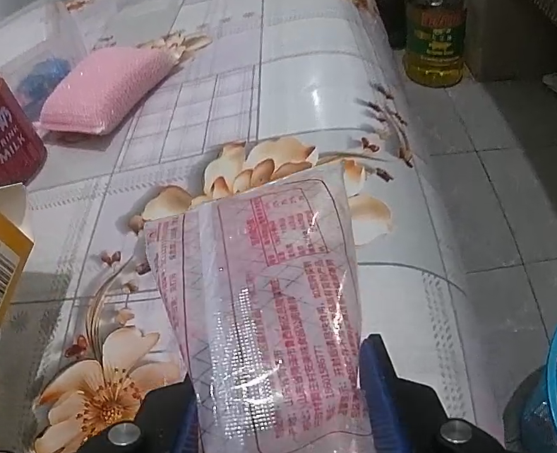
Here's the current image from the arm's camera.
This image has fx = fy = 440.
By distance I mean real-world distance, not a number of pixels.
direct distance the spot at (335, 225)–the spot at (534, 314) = 635 mm
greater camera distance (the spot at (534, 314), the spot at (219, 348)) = the spot at (534, 314)
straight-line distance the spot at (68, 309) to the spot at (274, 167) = 137 mm
